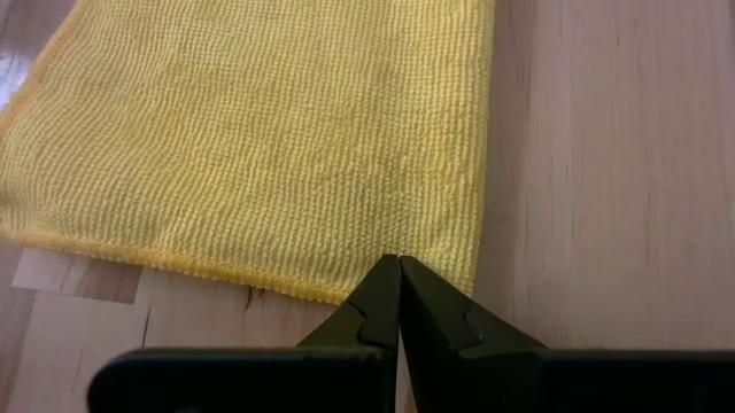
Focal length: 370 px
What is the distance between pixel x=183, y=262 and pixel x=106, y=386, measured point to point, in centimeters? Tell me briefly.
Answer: The straight-line distance between pixel x=183, y=262 and pixel x=106, y=386 is 8.4 cm.
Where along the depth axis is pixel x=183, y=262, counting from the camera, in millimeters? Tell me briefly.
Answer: Looking through the camera, pixel x=183, y=262 is about 112 mm away.
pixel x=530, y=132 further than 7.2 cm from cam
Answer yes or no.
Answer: yes
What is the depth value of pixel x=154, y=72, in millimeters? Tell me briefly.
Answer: Pixel x=154, y=72 has a depth from the camera of 129 mm.
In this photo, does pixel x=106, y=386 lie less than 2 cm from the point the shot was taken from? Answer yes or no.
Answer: no
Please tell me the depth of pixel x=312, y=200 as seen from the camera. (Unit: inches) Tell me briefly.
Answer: The camera is separated from pixel x=312, y=200 by 4.5 in.
